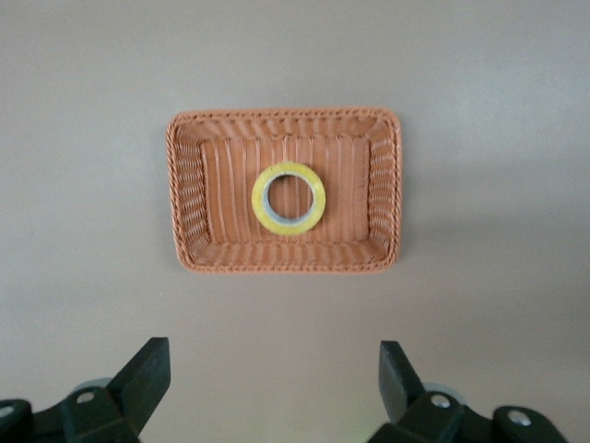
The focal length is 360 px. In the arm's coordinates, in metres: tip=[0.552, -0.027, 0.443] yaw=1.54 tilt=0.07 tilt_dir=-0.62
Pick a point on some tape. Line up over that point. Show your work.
Tape: pixel (279, 225)
Spot straight below the gripper: (300, 228)
Offset right in the picture ≈ -0.033 m
Offset up in the picture ≈ 0.006 m
Picture right, in the arm's axes = (cos(yaw), sin(yaw)) = (cos(1.54), sin(1.54)) = (0.031, 1.000)
Picture up, in the arm's axes = (-sin(yaw), cos(yaw)) = (-1.000, 0.031)
Move = offset right · picture right + offset up · picture up = -0.033 · (0.031, 1.000) + 0.006 · (-1.000, 0.031) = (-0.007, -0.033) m
Target = tip + move = (0.552, -0.027) + (-0.007, -0.033) = (0.545, -0.060) m
Distance to move = √((-0.007)² + (-0.033)²) = 0.034 m
Lined up before the move (within 0.02 m)? 0.034 ≥ 0.02, so no
